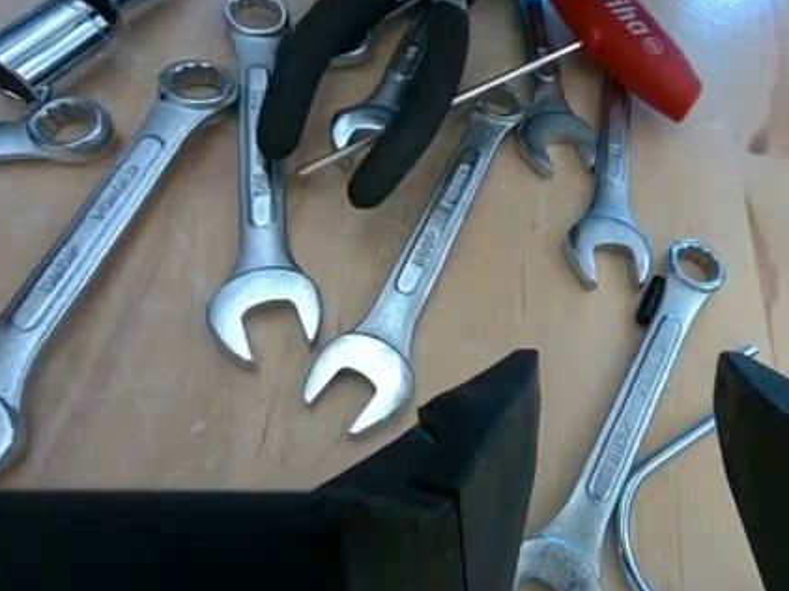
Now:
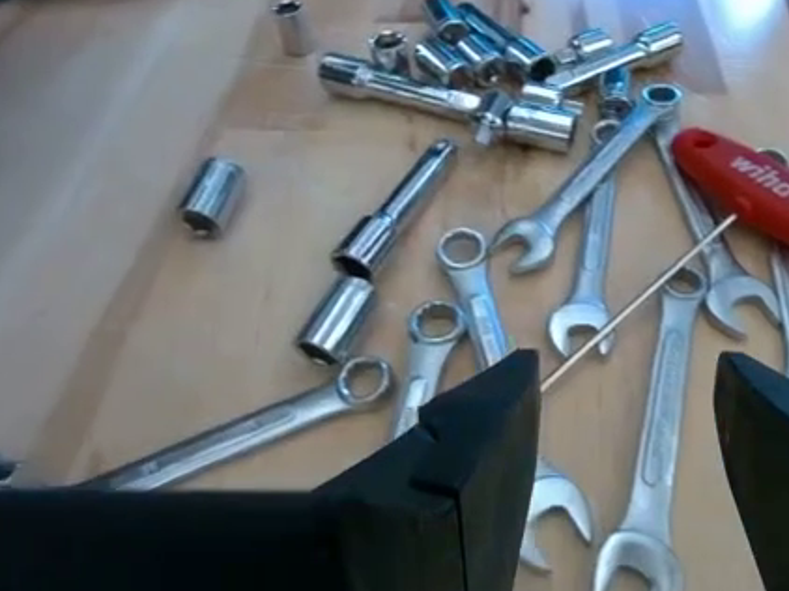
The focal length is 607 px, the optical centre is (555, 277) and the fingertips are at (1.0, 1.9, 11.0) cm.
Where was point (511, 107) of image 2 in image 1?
out of view
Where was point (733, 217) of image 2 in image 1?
[576, 46]
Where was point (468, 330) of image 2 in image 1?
[238, 101]
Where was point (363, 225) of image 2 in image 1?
out of view
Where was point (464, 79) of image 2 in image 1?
out of view
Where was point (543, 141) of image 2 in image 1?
out of view
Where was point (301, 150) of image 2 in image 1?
out of view
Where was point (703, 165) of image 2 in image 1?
out of view
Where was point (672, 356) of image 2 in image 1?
[464, 173]
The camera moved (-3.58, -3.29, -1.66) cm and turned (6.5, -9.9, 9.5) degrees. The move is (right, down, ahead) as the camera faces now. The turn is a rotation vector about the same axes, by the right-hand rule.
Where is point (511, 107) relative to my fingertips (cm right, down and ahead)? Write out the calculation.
Same point in image 1: out of view, so can't triangulate
Depth by eye ≈ 24.5 cm
Right of the camera = (x - centre x) * depth / focal length = (511 - 555) * 24.5 / 607 = -1.8 cm
Down from the camera = (y - centre y) * depth / focal length = (107 - 277) * 24.5 / 607 = -6.9 cm
Offset = (right, down, depth) - fingertips = (-1.8, -6.9, 24.5) - (1.0, 1.9, 11.0) = (-2.8, -8.8, 13.5) cm
Is that point where the fingertips would close? no
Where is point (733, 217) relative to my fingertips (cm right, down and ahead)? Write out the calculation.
Same point in image 1: (576, 46)
Lens distortion: small
Corrected for the turn = (576, 46) rotated by (-6.5, 9.9, -9.5) degrees = (647, 110)
Shift in y = 110 - 217 = -107 px
Pixels from centre = 110 - 277 = -167 px
Depth = (focal length * move down - pixels from centre * move ahead) / shift = (607 * (-3.29) - (-167) * (-1.66)) / (-107) = (-1997.03 - 277.22) / (-107) = -2274.25 / (-107) = 21.3 cm
Right of the camera = (x - centre x) * depth / focal length = (733 - 555) * 21.3 / 607 = 6.2 cm
Down from the camera = (y - centre y) * depth / focal length = (217 - 277) * 21.3 / 607 = -2.1 cm
Offset = (right, down, depth) - fingertips = (6.2, -2.1, 21.3) - (1.0, 1.9, 11.0) = (5.2, -4.0, 10.3) cm
Is that point where the fingertips would close? no
